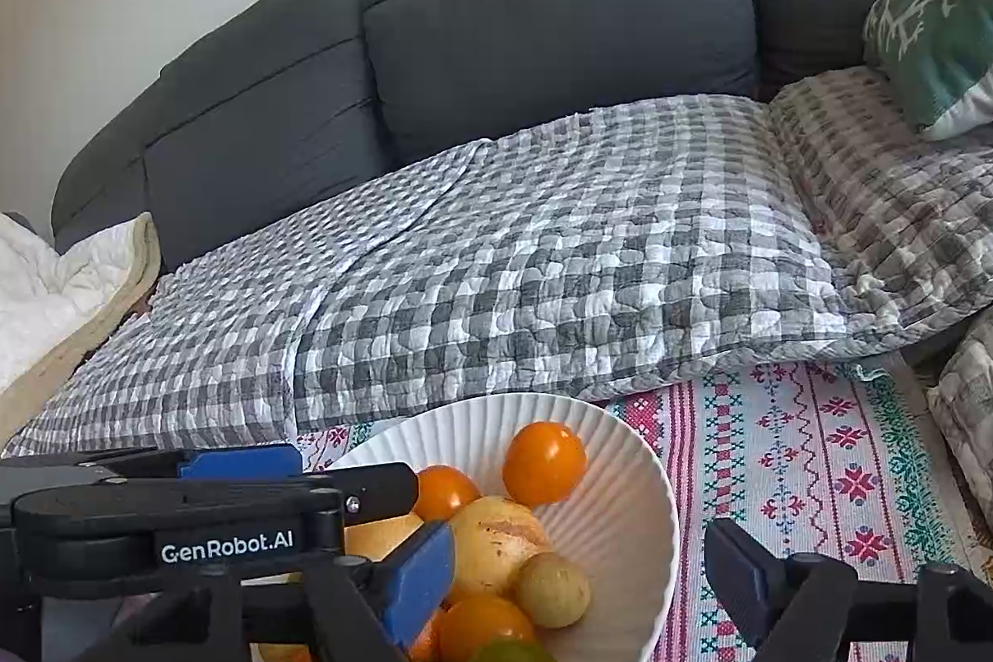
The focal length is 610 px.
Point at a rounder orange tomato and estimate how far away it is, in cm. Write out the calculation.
Location: (544, 463)
Edges: (508, 447), (578, 482)
Size in the image = √((578 - 508)² + (482 - 447)²) = 78 px
True size ≈ 3.3 cm
Depth = focal length · true size / size in the image = 610 · 3.3 / 78 = 25.8 cm
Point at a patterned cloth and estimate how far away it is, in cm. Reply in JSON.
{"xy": [599, 255], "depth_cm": 35.7}
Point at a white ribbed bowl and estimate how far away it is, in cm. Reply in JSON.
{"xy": [617, 526], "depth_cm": 22.5}
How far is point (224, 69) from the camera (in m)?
0.888
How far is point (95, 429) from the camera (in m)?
0.511
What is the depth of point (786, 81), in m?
0.652
